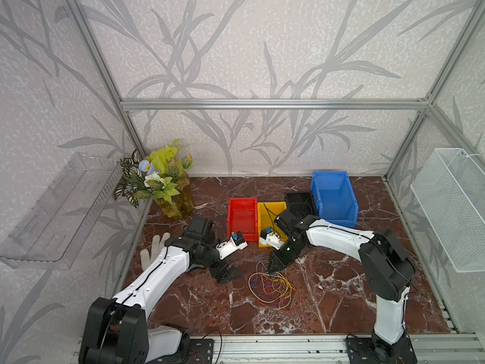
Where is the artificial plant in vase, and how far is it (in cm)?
(160, 175), 91.5 cm
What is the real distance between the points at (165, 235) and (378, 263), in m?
0.813
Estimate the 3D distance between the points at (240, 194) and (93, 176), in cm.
57.5
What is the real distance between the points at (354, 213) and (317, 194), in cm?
16.3
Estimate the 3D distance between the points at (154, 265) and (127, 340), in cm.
15.3
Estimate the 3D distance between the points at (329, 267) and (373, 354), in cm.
29.1
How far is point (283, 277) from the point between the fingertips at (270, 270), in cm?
5.2
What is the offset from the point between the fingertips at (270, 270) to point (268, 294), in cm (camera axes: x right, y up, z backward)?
-0.8, -7.9, 1.8
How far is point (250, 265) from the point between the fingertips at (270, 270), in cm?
9.1
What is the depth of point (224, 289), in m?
0.879
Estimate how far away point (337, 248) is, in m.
0.613
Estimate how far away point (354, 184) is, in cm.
120.3
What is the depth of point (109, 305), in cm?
42.6
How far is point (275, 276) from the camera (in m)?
0.859
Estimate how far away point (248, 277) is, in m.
0.903
